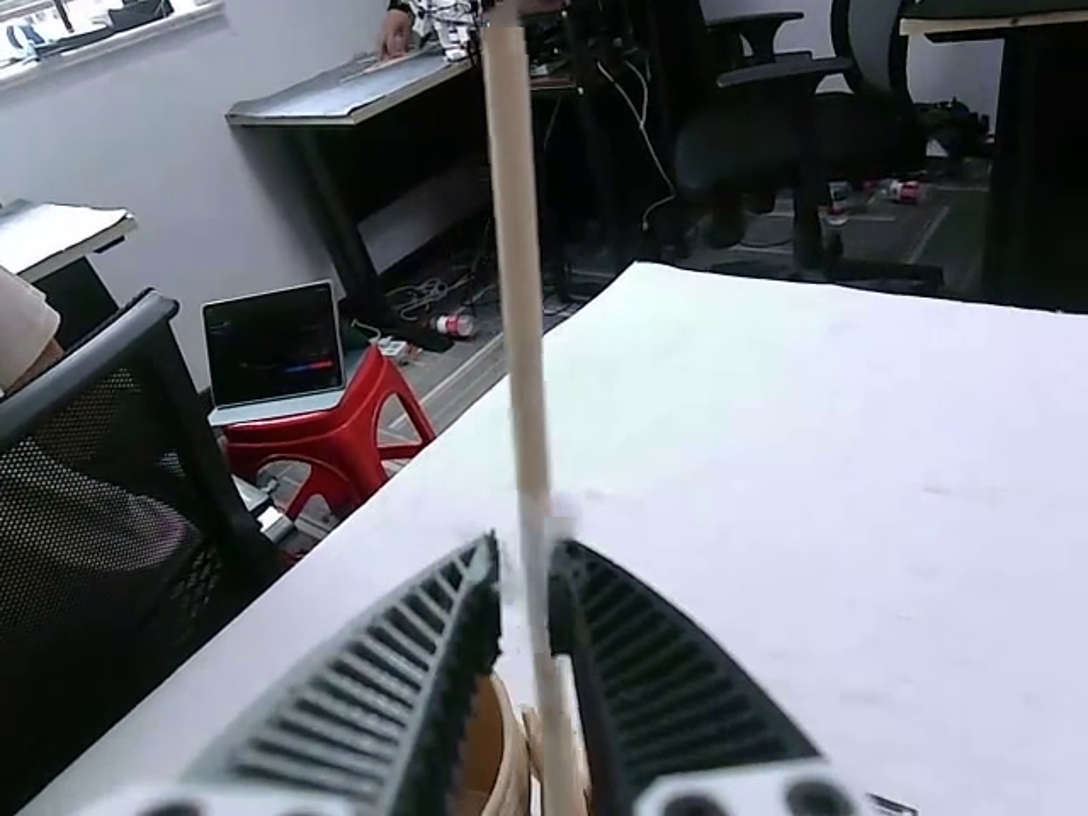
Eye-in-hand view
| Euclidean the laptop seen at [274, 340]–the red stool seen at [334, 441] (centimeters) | 22 |
